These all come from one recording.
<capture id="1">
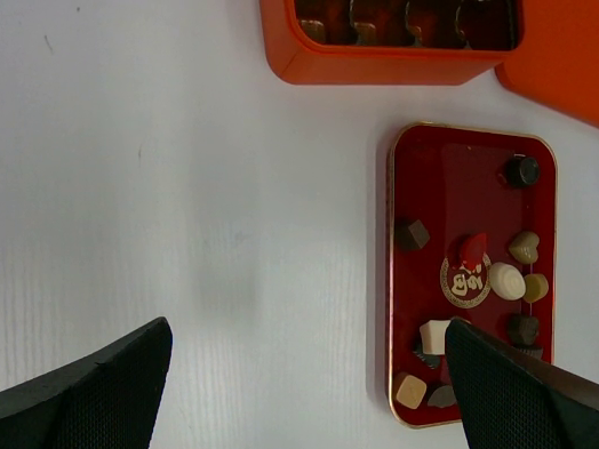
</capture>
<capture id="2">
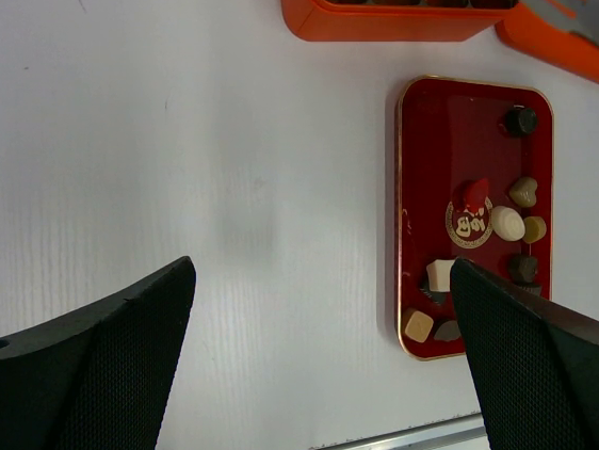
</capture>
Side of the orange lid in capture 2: right.
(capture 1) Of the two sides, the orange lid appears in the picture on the right.
